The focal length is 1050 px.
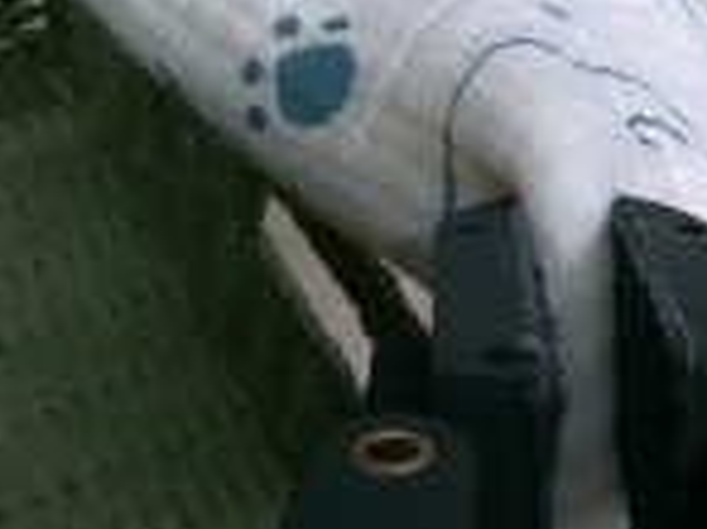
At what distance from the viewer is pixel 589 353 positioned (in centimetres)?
10.0

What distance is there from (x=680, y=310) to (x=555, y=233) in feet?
0.063

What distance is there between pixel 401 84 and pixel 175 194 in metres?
0.221

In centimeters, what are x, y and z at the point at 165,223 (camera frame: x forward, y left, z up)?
(35.3, 6.0, 1.4)

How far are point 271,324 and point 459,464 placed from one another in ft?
0.762

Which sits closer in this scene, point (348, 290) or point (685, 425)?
point (685, 425)

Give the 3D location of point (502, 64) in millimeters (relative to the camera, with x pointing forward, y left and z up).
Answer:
(115, -17, 22)

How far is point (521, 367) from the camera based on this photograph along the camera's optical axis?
79 mm

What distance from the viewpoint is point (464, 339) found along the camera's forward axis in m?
0.083

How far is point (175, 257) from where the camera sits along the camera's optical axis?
35.4 cm

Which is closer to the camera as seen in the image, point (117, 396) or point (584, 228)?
point (584, 228)

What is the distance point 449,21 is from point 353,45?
0.013m

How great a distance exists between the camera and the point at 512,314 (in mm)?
85

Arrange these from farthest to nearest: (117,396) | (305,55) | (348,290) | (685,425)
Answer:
(117,396) > (348,290) > (305,55) > (685,425)

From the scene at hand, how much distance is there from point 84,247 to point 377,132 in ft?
0.823

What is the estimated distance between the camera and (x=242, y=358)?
0.328m

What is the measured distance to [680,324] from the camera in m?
0.082

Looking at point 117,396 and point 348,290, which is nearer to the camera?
point 348,290

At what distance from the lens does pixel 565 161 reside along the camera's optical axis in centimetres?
10.3

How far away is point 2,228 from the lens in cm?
35.6

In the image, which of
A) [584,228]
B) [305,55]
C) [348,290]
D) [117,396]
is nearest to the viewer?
[584,228]

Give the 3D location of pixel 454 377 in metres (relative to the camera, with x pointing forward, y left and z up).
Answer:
(0.079, -0.008, -0.008)
